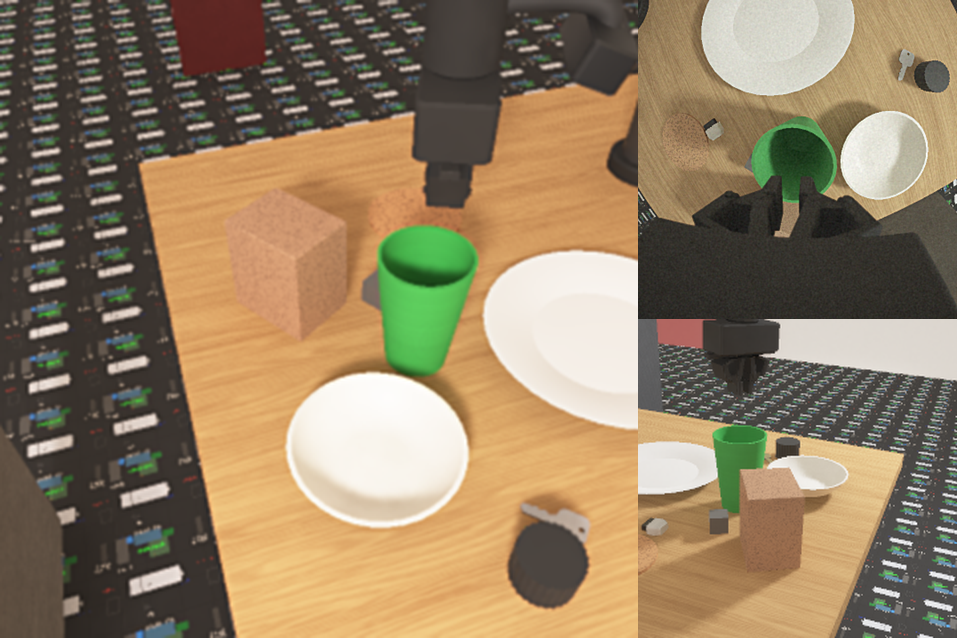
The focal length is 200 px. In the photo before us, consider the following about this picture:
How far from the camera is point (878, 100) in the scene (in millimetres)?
242

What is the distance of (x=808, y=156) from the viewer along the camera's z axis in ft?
0.84

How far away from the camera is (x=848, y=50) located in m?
0.22

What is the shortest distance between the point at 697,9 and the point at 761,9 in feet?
0.35

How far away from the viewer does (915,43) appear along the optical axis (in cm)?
20.4

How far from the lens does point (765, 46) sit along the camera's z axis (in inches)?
8.88

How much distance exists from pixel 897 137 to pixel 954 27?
20.9 cm

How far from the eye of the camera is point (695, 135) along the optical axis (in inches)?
11.09

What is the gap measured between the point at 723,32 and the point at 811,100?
6.28 inches

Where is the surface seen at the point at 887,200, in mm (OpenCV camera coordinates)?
(150, 70, 298)

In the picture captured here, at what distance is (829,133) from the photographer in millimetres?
266

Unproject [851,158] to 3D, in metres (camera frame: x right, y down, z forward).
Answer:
(0.075, -0.001, 0.265)

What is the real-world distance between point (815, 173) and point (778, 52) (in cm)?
16.1

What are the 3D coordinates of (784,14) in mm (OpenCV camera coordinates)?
(-20, -188, 207)

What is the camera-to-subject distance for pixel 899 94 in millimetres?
236

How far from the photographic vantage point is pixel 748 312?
31 mm

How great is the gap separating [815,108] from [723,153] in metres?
0.16
